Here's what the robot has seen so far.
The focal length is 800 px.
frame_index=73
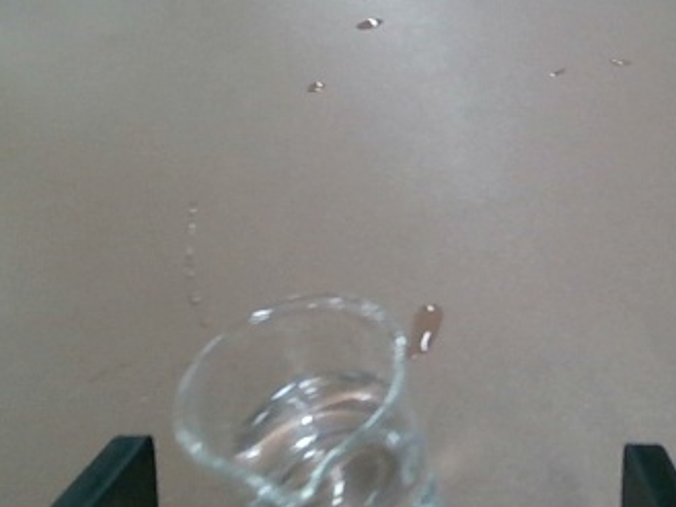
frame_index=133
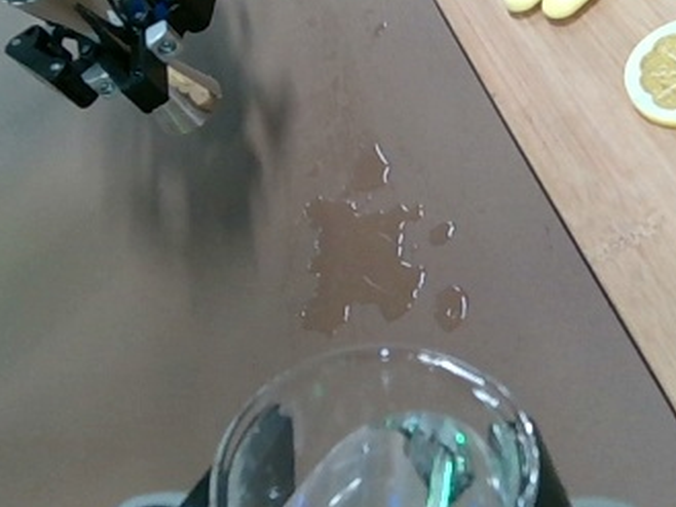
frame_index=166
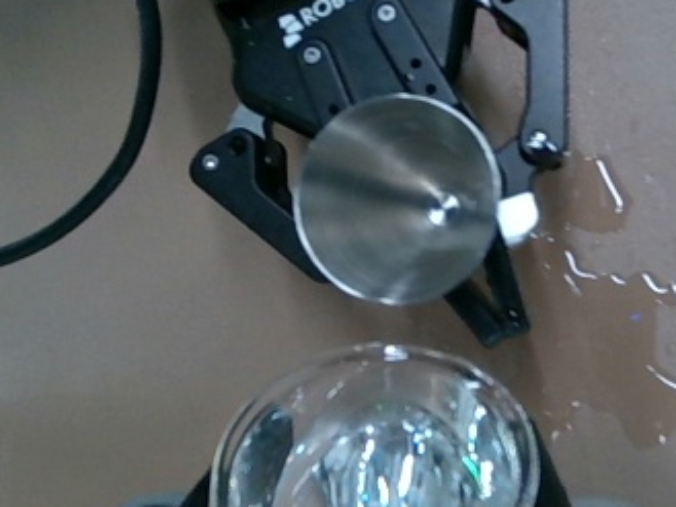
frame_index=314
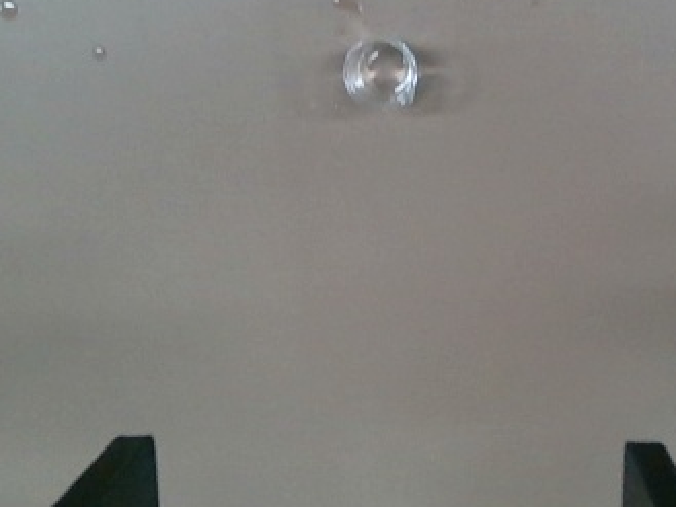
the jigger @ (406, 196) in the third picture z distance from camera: 19.3 cm
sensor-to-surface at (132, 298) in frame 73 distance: 30.4 cm
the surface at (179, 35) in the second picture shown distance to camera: 34.1 cm
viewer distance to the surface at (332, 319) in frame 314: 63.6 cm
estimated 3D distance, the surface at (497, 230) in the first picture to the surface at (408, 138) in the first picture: 7.9 cm
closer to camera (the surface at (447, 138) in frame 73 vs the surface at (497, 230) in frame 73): the surface at (497, 230) in frame 73
